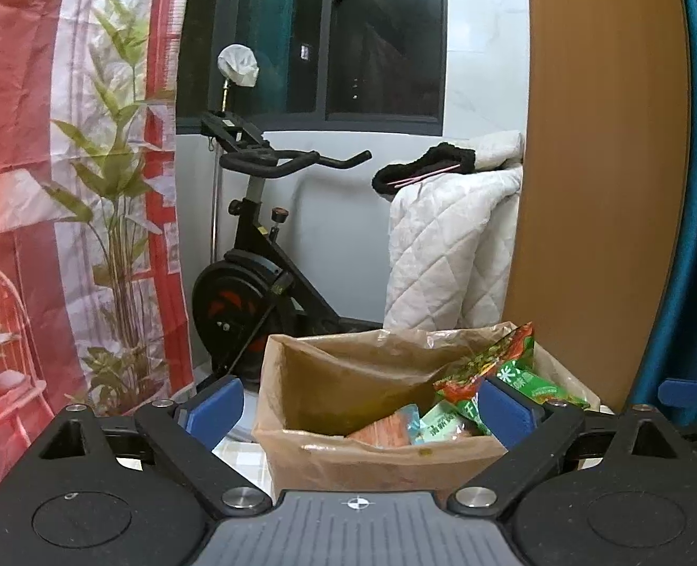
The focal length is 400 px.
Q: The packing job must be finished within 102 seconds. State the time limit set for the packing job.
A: 102 seconds
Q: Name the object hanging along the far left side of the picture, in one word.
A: Curtain
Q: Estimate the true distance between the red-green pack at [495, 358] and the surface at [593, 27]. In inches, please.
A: Around 24.3 in
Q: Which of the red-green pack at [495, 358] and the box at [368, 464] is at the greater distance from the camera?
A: The red-green pack
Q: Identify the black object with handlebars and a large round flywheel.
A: An exercise bike
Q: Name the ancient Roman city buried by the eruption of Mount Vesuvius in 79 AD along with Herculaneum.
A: The city was Pompeii.
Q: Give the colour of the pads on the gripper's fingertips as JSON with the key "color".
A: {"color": "blue"}
